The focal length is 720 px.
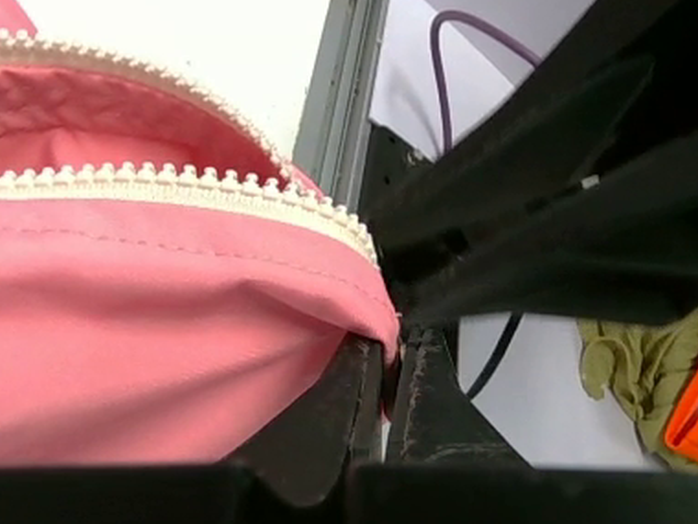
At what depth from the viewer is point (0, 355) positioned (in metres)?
0.131

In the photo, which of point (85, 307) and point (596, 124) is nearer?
point (85, 307)

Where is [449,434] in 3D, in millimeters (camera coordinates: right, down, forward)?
(12, 21, 87)

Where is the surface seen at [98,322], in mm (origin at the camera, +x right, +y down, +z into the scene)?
(-44, 11, 133)

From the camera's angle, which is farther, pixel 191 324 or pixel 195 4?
pixel 195 4

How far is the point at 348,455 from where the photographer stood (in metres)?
0.083

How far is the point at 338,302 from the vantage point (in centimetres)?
13.0

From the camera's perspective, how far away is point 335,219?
134 millimetres

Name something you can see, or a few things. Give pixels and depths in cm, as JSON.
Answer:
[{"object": "zipper teeth", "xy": [127, 182], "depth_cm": 12.6}]

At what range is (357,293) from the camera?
0.432 ft

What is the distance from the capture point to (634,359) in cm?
66.6

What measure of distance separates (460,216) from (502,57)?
1.953 feet

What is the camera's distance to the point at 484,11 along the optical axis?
675 millimetres

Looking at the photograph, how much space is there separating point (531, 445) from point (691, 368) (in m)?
0.213

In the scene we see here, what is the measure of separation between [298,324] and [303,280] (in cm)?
1.4

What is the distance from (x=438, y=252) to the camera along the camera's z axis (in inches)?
6.71

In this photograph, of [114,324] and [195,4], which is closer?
[114,324]

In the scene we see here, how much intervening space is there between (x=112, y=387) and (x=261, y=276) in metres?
0.034
